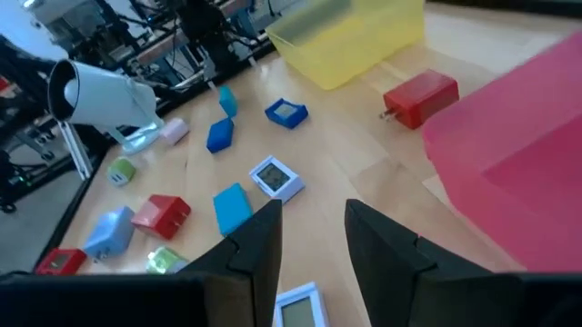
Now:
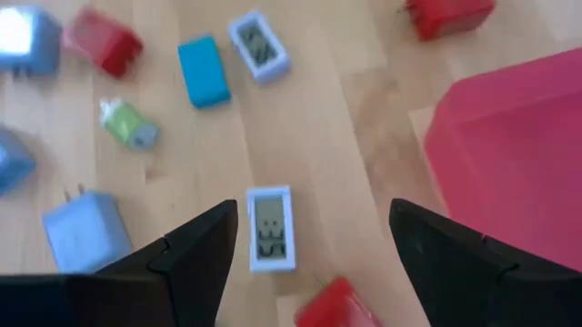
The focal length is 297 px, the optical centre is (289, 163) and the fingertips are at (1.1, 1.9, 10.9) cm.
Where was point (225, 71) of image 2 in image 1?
[251, 205]
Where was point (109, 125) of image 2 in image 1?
[151, 269]
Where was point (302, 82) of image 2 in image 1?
[317, 192]
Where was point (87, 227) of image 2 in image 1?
out of view
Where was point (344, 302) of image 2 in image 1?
out of view
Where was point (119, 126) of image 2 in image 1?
[158, 266]
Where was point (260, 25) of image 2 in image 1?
[274, 163]
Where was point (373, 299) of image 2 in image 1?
out of view
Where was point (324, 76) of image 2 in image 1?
[335, 182]
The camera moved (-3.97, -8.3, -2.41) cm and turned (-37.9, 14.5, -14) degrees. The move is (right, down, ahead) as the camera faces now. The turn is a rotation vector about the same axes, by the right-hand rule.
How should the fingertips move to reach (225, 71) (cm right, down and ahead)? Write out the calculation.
Same point in image 1: (251, 205)
Lens distortion: small
With the camera's turn undone = (251, 205) rotated by (37.9, -14.5, 14) degrees = (172, -37)
Shift in y = -37 - 71 = -108 px
Pixels from centre = -37 - 163 = -200 px
Depth = (focal length * move down - pixels from centre * move ahead) / shift = (297 * (-8.3) - (-200) * (-2.41)) / (-108) = (-2465.1 - 482) / (-108) = -2947.1 / (-108) = 27.3 cm
Right of the camera = (x - centre x) * depth / focal length = (225 - 289) * 27.3 / 297 = -5.9 cm
Down from the camera = (y - centre y) * depth / focal length = (71 - 163) * 27.3 / 297 = -8.5 cm
From the fingertips = (right, down, depth) - fingertips = (-5.9, -8.5, 27.3) - (1.1, 1.9, 10.9) = (-7.0, -10.4, 16.4) cm
Between the fingers? no
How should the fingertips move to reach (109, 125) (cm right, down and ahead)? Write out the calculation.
Same point in image 1: (151, 269)
Lens distortion: small
With the camera's turn undone = (151, 269) rotated by (37.9, -14.5, 14) degrees = (37, 10)
Shift in y = 10 - 125 = -115 px
Pixels from centre = 10 - 163 = -153 px
Depth = (focal length * move down - pixels from centre * move ahead) / shift = (297 * (-8.3) - (-153) * (-2.41)) / (-115) = (-2465.1 - 368.73) / (-115) = -2833.83 / (-115) = 24.6 cm
Right of the camera = (x - centre x) * depth / focal length = (109 - 289) * 24.6 / 297 = -14.9 cm
Down from the camera = (y - centre y) * depth / focal length = (125 - 163) * 24.6 / 297 = -3.1 cm
From the fingertips = (right, down, depth) - fingertips = (-14.9, -3.1, 24.6) - (1.1, 1.9, 10.9) = (-16.0, -5.0, 13.7) cm
Between the fingers? no
